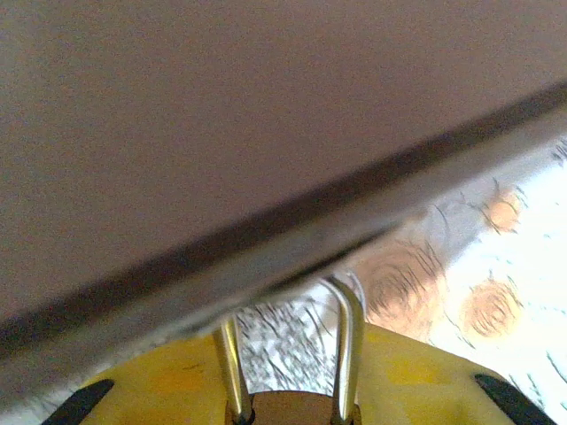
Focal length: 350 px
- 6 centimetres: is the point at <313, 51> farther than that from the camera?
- yes
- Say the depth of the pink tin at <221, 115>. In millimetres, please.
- In camera coordinates, the pink tin at <221, 115> has a depth of 104 millimetres.
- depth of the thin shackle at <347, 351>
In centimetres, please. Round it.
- From the lens, the thin shackle at <347, 351> is about 8 centimetres away.
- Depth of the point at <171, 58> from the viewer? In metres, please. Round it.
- In this image, the depth of the point at <171, 58> is roughly 0.10 metres.
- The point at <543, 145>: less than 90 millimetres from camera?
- no
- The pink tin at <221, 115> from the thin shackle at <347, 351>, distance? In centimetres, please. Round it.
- The actual distance between the pink tin at <221, 115> and the thin shackle at <347, 351> is close to 7 centimetres.
